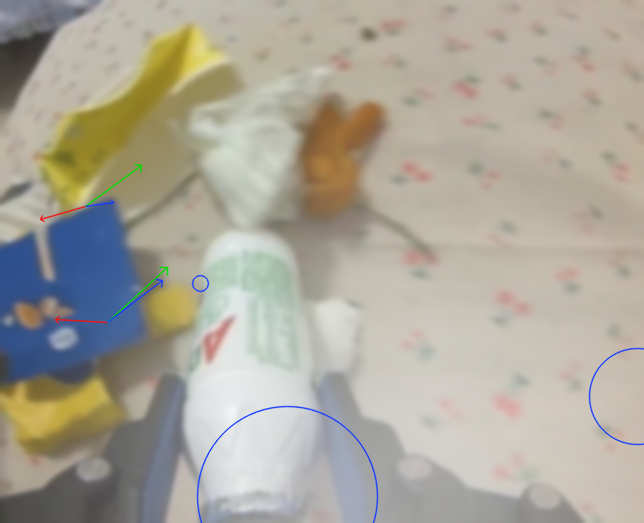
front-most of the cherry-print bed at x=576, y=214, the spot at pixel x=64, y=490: spot at pixel x=64, y=490
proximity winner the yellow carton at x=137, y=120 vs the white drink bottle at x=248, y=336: white drink bottle
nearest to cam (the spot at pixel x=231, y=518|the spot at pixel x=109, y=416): spot at pixel x=231, y=518
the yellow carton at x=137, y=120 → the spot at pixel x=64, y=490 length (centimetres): 20.5
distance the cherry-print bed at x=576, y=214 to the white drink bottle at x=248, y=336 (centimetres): 15.9
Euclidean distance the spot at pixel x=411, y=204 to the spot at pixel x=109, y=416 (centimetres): 16.9
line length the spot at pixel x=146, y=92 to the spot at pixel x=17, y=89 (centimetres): 115.5
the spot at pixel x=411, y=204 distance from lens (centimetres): 19.8
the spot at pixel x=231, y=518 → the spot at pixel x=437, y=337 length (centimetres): 11.7
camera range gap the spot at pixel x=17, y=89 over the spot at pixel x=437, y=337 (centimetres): 80.3
